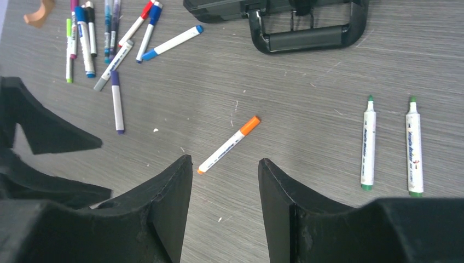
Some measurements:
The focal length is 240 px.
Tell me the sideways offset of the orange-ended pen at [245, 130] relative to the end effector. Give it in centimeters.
right: 2.7

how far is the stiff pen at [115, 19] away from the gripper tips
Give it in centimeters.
45.0

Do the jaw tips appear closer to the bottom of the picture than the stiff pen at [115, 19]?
yes

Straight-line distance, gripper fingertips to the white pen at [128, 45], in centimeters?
38.4

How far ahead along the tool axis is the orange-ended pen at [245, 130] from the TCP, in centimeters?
13.8

